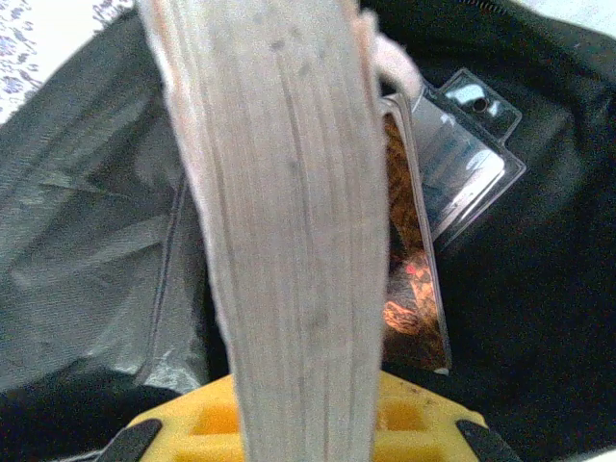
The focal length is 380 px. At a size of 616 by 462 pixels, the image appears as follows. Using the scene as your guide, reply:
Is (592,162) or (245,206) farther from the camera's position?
(592,162)

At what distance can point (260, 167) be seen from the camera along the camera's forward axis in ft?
0.18

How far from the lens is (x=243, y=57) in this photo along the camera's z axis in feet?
0.17

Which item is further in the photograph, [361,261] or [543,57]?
[543,57]

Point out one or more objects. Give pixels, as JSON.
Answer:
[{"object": "clear plastic blister pack", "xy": [468, 158]}]

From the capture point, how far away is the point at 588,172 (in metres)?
0.19

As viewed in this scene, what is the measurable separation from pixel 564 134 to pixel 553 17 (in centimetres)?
5.7

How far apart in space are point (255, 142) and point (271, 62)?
0.01 meters

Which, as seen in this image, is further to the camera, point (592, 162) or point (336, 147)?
point (592, 162)

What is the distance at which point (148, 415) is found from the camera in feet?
0.22

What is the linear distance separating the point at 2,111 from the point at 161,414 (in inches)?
25.70

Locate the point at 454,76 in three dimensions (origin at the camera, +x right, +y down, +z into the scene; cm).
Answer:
(8.7, -9.4, 22.3)

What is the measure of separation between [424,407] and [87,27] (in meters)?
0.60

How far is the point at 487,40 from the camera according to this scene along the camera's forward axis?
20.5cm

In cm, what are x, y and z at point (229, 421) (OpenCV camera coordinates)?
(-1.5, 3.5, 7.1)

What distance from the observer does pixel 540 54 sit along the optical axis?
19.1cm

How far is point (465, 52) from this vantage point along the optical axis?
0.712ft

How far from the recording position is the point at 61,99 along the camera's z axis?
0.530ft
